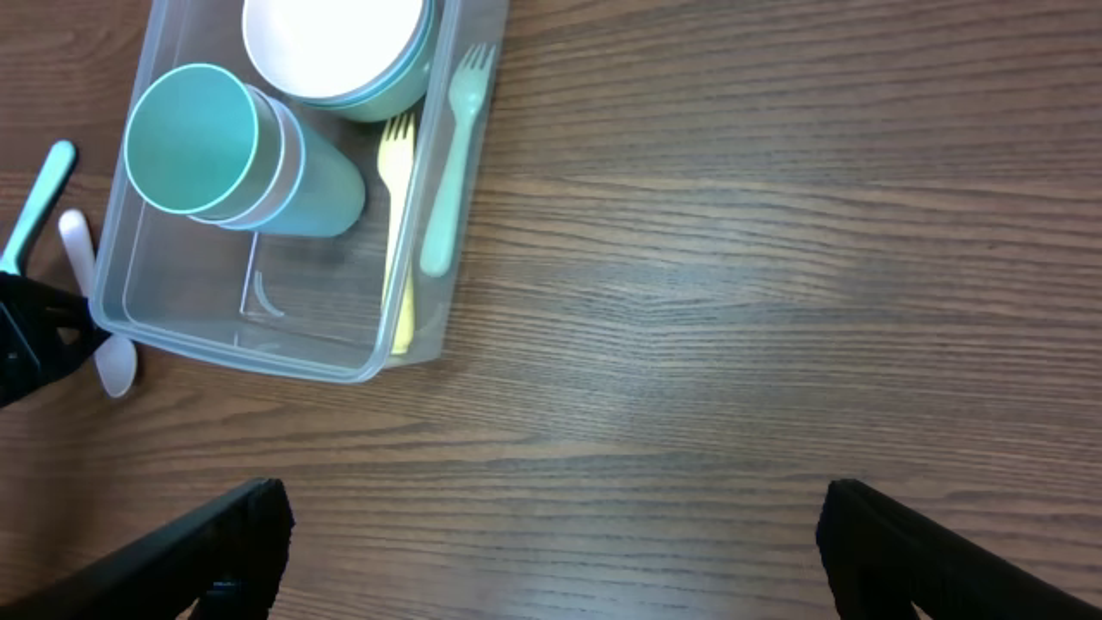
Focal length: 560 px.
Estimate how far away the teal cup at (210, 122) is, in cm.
28.0
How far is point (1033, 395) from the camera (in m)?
0.29
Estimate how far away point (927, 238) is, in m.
0.31
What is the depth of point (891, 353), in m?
0.30
